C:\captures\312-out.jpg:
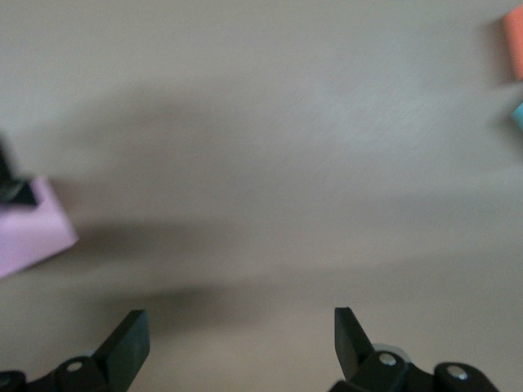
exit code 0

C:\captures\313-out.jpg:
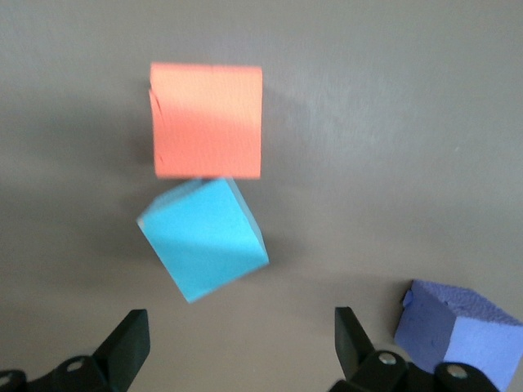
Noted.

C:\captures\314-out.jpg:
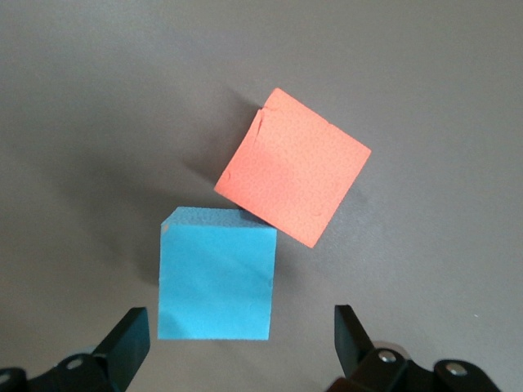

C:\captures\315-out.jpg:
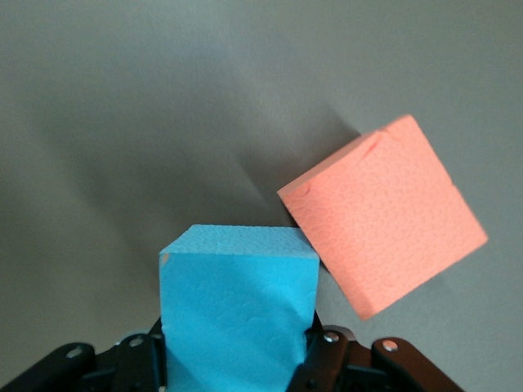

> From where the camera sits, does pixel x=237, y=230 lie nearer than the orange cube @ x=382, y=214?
No.
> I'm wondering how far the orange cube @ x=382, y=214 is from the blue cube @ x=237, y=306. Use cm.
Around 6 cm.
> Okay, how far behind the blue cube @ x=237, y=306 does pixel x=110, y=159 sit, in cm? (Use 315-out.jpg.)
7 cm, approximately.
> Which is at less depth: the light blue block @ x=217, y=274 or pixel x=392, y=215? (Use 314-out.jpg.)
Pretty sure it's the light blue block @ x=217, y=274.
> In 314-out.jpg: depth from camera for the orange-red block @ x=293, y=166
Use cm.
It's roughly 16 cm from the lens.
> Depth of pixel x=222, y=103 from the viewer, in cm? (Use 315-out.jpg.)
Estimated at 18 cm.
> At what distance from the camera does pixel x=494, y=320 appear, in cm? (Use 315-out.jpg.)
I'd say 18 cm.
